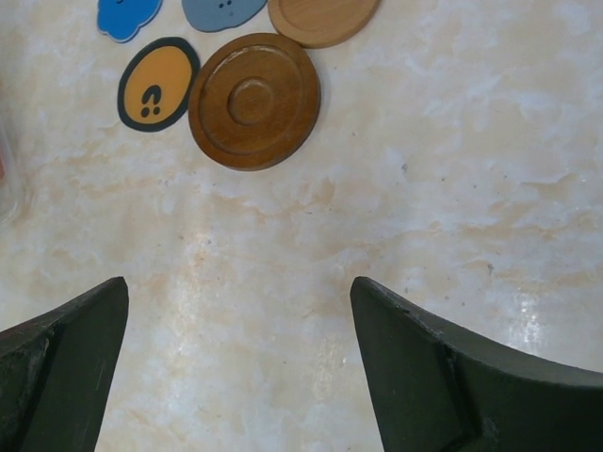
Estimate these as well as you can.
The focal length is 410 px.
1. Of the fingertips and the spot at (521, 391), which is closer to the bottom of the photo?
the spot at (521, 391)
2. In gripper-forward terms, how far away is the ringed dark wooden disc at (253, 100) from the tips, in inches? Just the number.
8.1
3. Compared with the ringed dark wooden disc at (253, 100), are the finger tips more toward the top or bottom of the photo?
bottom
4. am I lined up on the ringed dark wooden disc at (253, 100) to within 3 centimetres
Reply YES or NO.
NO
